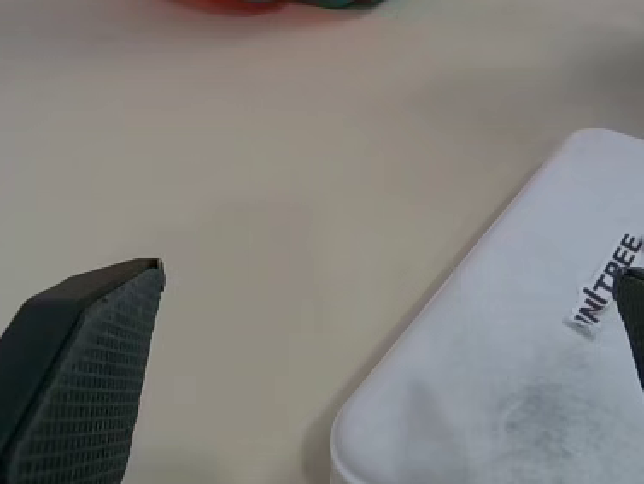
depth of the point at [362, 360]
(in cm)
19.7 centimetres.
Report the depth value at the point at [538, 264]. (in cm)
19.0 centimetres.
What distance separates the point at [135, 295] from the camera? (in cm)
8.9 centimetres.
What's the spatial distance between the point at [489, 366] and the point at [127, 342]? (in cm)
10.0 centimetres.
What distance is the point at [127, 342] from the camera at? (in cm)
8.6 centimetres.
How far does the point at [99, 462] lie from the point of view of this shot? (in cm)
7.7 centimetres.
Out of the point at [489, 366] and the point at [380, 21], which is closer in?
The point at [489, 366].
